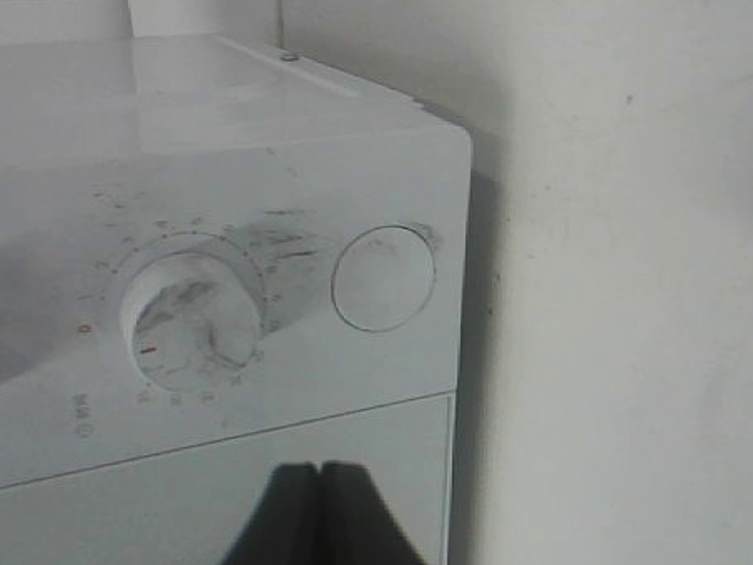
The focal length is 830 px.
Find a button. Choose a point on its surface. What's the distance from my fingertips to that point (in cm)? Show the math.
Where the fingertips would meet: at (318, 525), depth ≈ 12.0 cm
Button: at (384, 278), depth ≈ 26.0 cm
Forward = object depth − fingertip depth = 26.0 − 12.0 = 14.0 cm
Right of the fingertips ≈ 2.1 cm
Down from the fingertips ≈ -4.1 cm
Straight-line distance = √(forward² + right² + down²) = √(14.0² + 2.1² + (-4.1)²) = 14.7 cm
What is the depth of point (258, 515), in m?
0.10
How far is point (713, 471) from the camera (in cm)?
20.4
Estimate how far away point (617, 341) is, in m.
0.23
